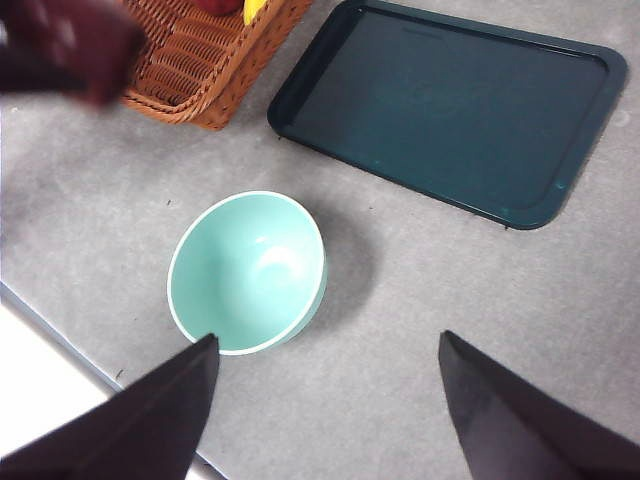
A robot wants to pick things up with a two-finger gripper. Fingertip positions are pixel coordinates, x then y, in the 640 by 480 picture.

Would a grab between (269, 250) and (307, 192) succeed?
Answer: Yes

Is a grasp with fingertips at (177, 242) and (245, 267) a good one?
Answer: Yes

